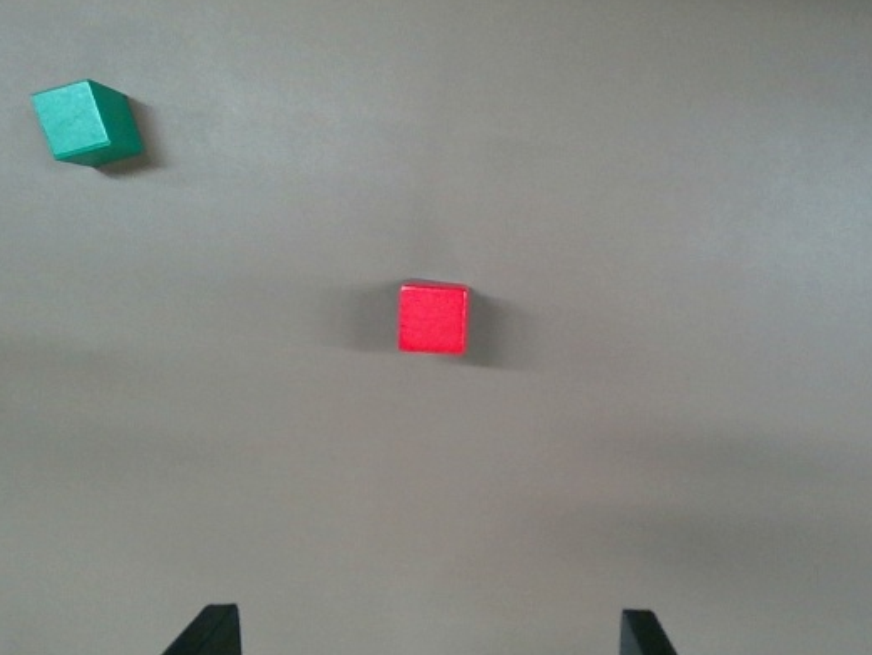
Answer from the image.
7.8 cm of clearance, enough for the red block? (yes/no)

Yes.

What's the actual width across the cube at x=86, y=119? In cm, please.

About 6.5 cm.

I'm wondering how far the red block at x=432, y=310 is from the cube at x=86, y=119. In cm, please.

About 30.4 cm.

